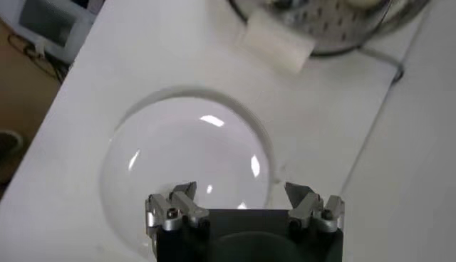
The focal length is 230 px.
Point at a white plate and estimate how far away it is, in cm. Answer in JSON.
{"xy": [186, 141], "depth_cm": 44.8}
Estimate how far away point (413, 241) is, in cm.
55.8
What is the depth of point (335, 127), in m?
0.505
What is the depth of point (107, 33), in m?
0.419
